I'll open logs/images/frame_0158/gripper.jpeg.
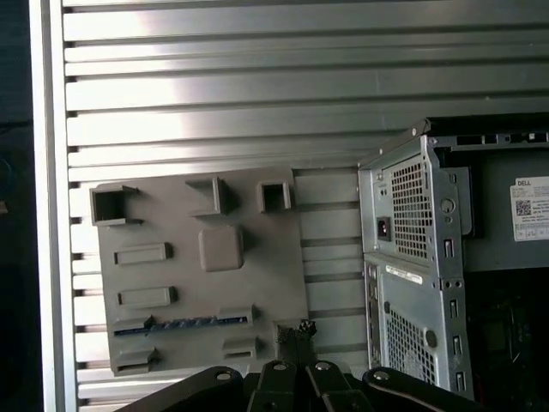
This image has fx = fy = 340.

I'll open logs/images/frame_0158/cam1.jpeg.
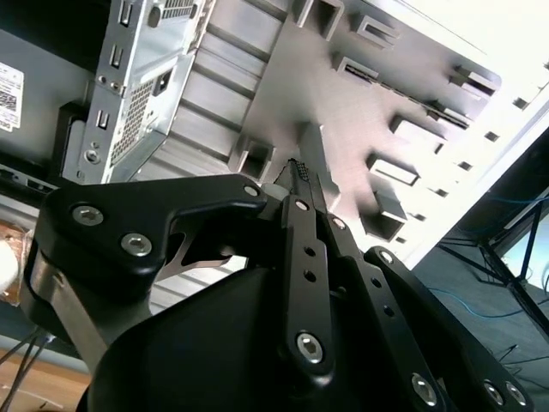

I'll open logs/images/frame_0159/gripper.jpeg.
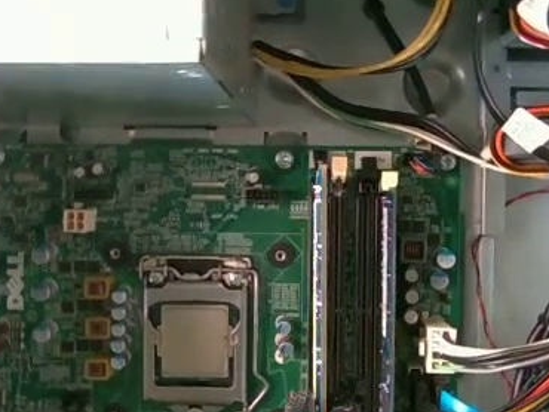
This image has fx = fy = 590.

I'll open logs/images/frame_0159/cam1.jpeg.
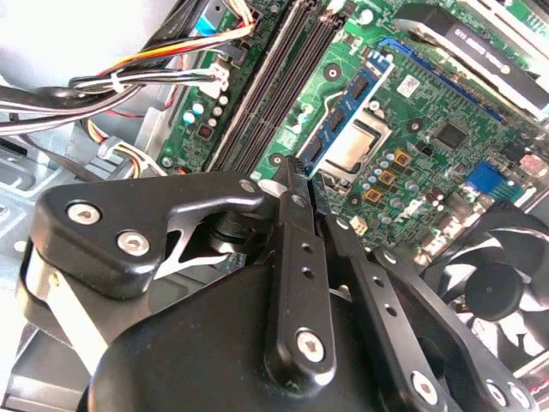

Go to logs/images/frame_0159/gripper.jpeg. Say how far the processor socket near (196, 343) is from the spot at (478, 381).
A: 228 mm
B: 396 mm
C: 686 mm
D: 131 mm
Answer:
D
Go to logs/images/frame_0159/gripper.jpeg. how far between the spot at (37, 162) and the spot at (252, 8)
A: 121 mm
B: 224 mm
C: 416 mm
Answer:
A
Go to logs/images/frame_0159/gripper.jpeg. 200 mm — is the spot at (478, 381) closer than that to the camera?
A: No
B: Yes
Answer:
A
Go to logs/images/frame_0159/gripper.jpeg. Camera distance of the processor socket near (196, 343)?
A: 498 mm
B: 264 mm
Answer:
B
